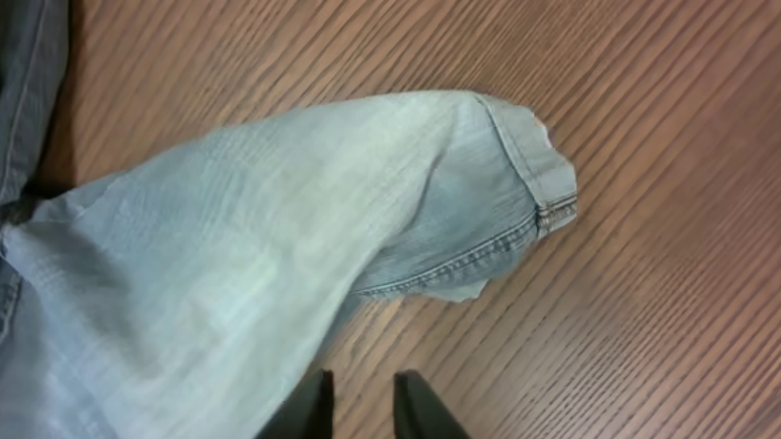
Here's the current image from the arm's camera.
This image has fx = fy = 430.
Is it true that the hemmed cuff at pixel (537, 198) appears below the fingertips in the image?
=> no
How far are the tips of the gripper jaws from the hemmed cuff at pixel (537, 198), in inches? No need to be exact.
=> 7 inches
